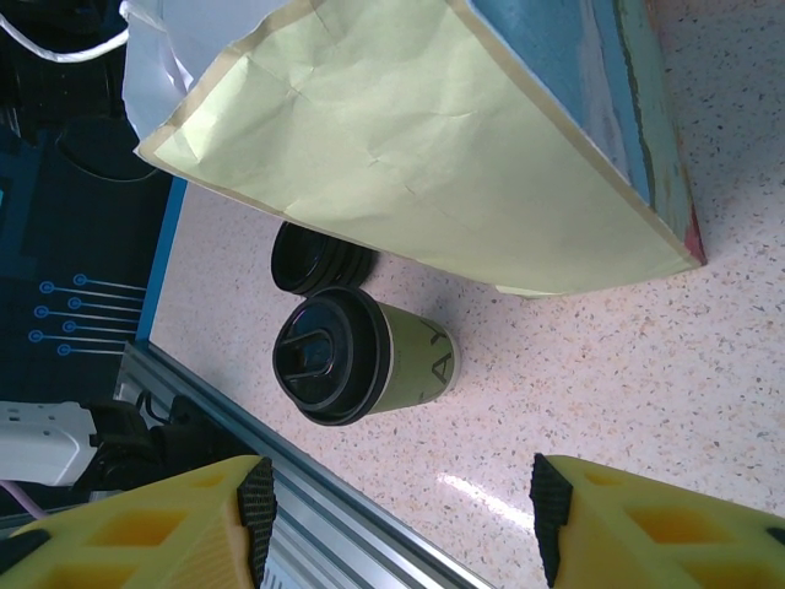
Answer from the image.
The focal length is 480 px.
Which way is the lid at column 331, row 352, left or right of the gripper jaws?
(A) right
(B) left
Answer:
(B)
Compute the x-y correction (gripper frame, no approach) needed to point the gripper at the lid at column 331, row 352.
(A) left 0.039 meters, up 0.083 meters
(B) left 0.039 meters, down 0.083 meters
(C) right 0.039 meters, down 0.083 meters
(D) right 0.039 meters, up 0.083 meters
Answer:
(B)
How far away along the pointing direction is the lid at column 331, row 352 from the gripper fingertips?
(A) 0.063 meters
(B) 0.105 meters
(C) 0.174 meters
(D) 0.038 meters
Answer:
(C)
